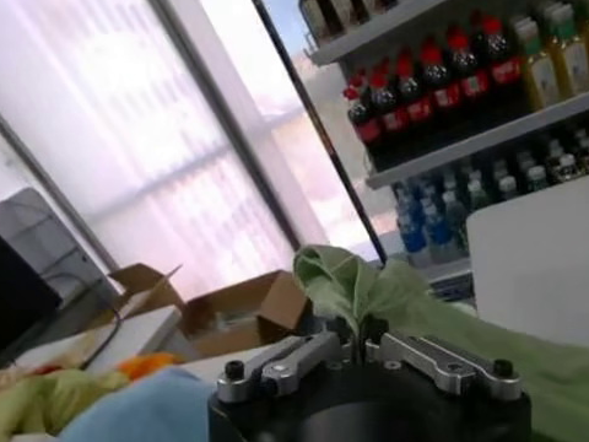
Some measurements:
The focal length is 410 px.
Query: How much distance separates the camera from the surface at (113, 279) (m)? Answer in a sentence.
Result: The surface at (113, 279) lies at roughly 2.37 metres from the camera.
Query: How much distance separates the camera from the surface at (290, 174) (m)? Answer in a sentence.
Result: The surface at (290, 174) lies at roughly 1.97 metres from the camera.
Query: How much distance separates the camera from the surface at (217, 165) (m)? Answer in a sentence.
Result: The surface at (217, 165) lies at roughly 2.06 metres from the camera.
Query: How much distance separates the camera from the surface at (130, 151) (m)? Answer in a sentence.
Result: The surface at (130, 151) lies at roughly 2.18 metres from the camera.
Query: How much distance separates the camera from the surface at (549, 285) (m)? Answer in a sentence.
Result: The surface at (549, 285) lies at roughly 0.37 metres from the camera.
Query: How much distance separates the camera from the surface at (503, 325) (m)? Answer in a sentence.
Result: The surface at (503, 325) lies at roughly 0.36 metres from the camera.
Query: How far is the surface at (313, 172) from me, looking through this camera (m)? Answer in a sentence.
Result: The range from the camera to the surface at (313, 172) is 1.91 metres.
